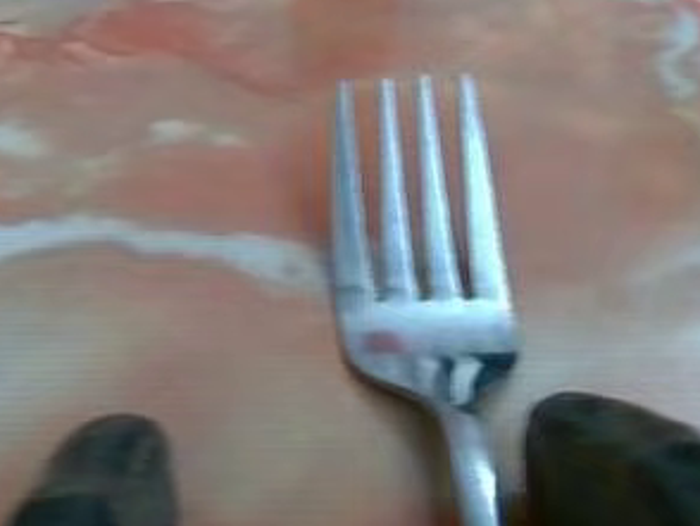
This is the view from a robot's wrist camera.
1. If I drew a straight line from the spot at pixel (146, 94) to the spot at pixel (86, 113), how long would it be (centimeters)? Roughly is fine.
1
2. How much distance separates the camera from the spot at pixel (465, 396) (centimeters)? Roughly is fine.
12
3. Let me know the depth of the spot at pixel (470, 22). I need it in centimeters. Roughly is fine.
19
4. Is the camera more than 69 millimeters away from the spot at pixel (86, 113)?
yes
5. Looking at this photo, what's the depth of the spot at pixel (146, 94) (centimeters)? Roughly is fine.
17
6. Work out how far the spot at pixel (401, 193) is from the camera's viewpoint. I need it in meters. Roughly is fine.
0.15
